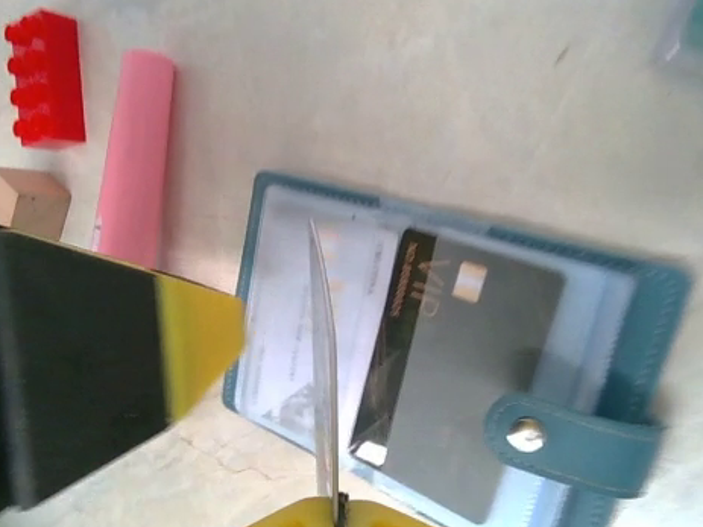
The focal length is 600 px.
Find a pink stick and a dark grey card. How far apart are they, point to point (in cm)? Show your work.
Pink stick: at (134, 155), depth ≈ 25.7 cm
Dark grey card: at (462, 383), depth ≈ 19.0 cm
Offset across the image ≈ 15.6 cm
Depth offset = 25.7 - 19.0 = 6.7 cm
Distance = sqrt(offset across the image^2 + depth offset^2) = sqrt(15.6^2 + 6.7^2) = 17.0 cm
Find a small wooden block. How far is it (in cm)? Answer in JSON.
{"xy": [28, 201], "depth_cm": 31.0}
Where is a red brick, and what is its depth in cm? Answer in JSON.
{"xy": [44, 78], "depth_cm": 29.8}
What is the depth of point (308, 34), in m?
0.224
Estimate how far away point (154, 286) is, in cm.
13.9
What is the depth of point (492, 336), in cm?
18.2
